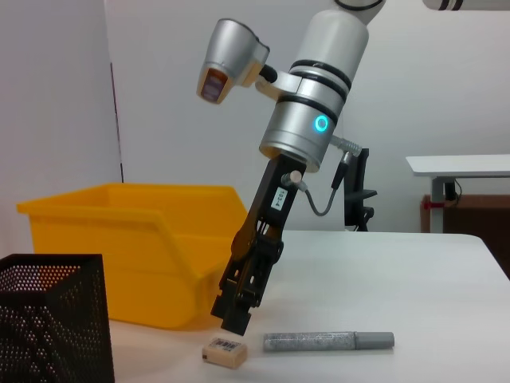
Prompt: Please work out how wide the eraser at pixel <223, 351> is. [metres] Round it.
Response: 0.02 m

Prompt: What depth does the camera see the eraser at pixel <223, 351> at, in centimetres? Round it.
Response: 40 cm

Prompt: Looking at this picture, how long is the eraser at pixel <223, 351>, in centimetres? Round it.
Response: 4 cm

